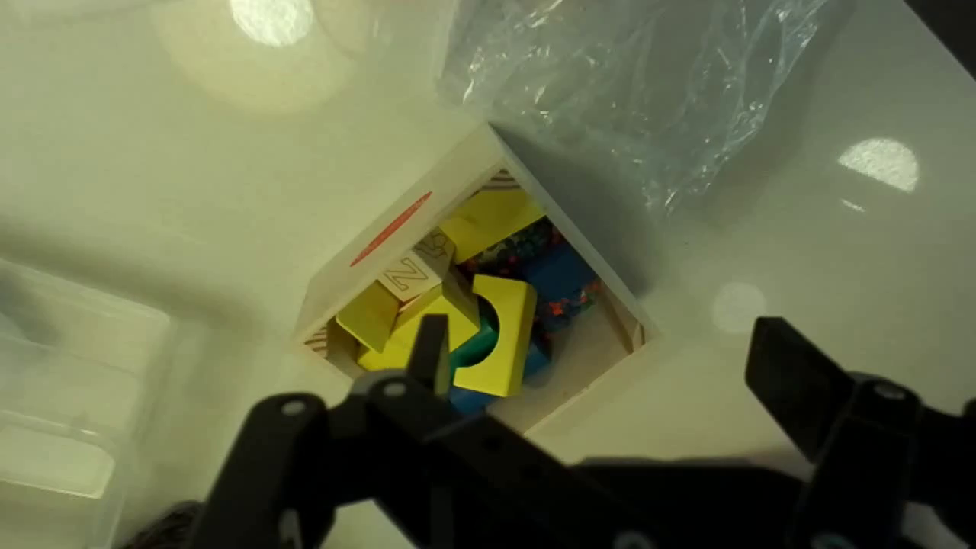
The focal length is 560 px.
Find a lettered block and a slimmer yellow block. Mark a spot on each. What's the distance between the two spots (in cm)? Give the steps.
Lettered block: at (415, 273), depth ≈ 27.4 cm
Slimmer yellow block: at (492, 378), depth ≈ 28.9 cm
Difference across the image ≈ 6.6 cm
Depth difference = 28.9 - 27.4 = 1.5 cm
Total distance = √(difference across the image² + depth difference²) = √(6.6² + 1.5²) = 6.8 cm
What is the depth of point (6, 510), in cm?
34.8
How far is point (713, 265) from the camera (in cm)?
34.4
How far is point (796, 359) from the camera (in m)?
0.135
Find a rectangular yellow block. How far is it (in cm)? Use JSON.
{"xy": [499, 210], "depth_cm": 28.1}
